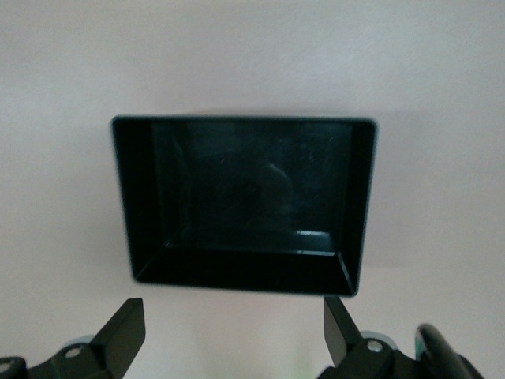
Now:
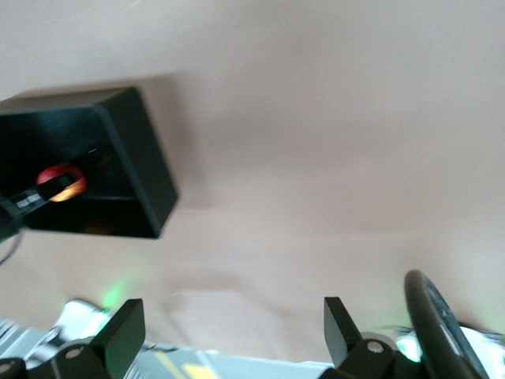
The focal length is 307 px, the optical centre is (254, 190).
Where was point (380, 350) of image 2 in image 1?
on the gripper
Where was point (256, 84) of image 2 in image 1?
[67, 158]
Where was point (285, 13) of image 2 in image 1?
[87, 109]
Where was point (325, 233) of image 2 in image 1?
hidden
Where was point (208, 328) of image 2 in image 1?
out of view
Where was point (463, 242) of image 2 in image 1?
[245, 312]
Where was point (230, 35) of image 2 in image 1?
[46, 118]
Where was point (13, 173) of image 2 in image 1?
out of view
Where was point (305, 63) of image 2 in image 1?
[104, 147]
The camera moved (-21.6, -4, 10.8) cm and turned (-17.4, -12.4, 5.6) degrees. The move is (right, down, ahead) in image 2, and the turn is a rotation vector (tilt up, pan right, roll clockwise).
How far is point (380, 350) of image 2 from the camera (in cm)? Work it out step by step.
Match in image 1: it moves with the camera, so can't triangulate
Estimated depth: about 10.0 cm
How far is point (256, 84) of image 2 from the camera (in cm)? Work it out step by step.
Match in image 1: (67, 158)
Lens distortion: small
Corrected for the turn = (67, 158) rotated by (17.4, 12.4, -5.6) degrees = (133, 81)
Disparity in x = 133 - 256 = -123 px
Pixels from centre = 133 - 254 = -121 px
Depth = (focal length * move right - pixels from centre * move ahead) / disparity = (307 * (-21.6) - (-121) * 10.8) / (-123) = (-6631.2 - (-1306.8)) / (-123) = -5324.4 / (-123) = 43.3 cm
